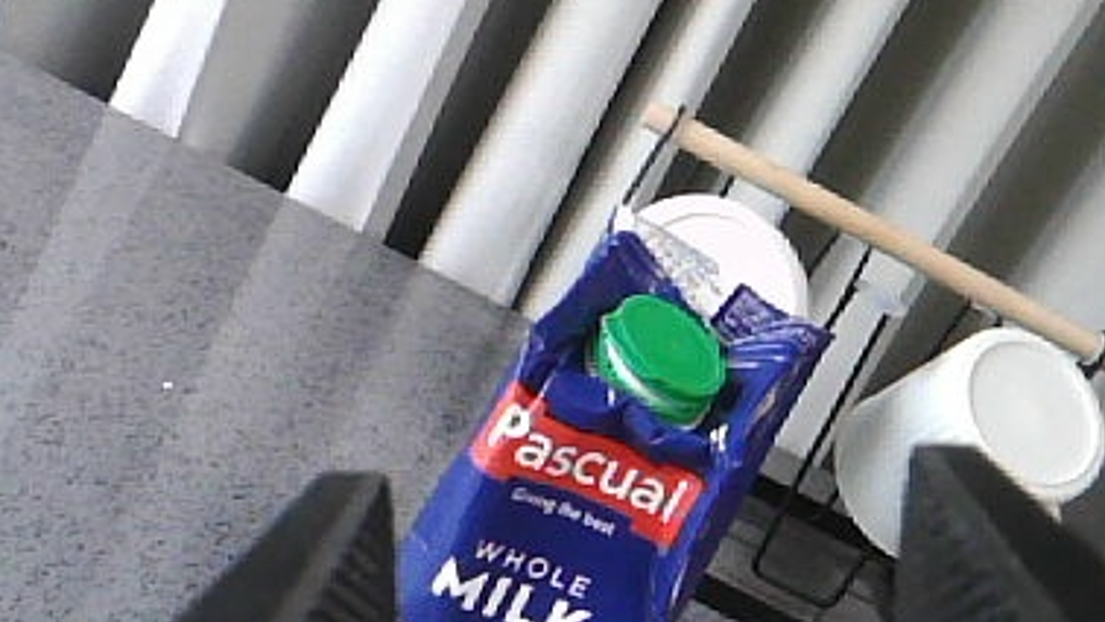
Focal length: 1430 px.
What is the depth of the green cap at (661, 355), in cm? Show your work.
Real size ≈ 3.1 cm
Opposite edges: (603, 319), (717, 390)
Size in pixels = √((717 - 603)² + (390 - 319)²) = 134 px
Distance = focal length · real size / size in pixels = 1430 · 3.1 / 134 = 33.1 cm
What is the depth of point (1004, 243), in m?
0.82
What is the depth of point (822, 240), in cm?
77.1
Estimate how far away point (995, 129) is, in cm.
77.6
